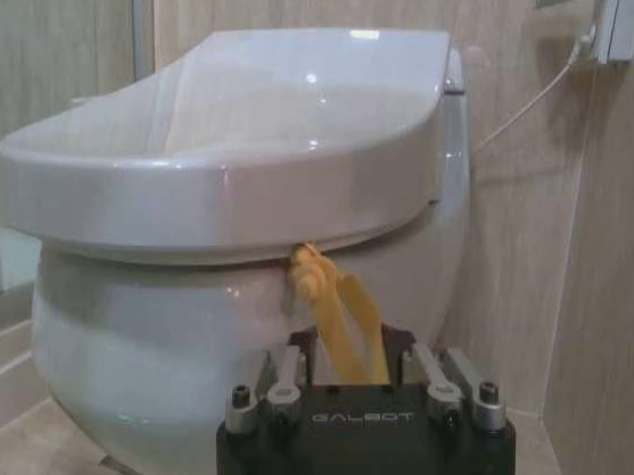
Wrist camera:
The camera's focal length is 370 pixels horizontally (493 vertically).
Query: The toilet bowl near x=141, y=331 — depth? Report lengths in mm.
Result: 216 mm
Query: What's the distance from my viewpoint to point x=600, y=244? Report lengths in mm.
Result: 597 mm
Query: farther from camera: point x=563, y=86 or point x=179, y=367?
Result: point x=563, y=86
